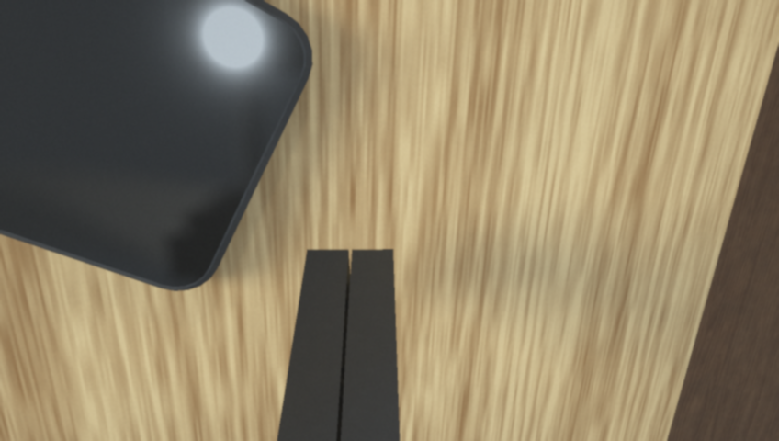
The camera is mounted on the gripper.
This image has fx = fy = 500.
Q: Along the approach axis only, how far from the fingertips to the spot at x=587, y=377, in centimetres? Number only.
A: 1.4
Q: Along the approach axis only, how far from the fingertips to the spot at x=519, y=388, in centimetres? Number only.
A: 0.9
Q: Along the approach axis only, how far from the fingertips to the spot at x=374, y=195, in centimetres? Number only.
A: 2.4
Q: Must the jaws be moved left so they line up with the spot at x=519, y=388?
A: no
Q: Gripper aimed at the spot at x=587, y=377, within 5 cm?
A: no
